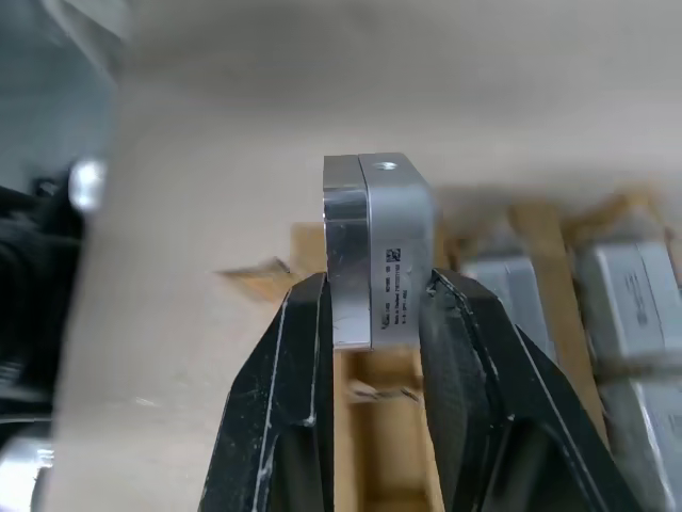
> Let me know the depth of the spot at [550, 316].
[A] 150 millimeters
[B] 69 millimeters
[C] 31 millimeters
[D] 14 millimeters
[A]
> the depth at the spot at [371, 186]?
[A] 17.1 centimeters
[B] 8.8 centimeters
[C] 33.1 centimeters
[B]
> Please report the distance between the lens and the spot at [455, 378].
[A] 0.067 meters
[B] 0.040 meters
[A]
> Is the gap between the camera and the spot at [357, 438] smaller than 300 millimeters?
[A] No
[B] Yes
[B]
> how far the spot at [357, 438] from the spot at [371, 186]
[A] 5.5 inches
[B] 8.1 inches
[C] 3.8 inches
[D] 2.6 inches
[C]
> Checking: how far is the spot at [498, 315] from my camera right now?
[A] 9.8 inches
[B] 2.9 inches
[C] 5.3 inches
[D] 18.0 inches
[B]
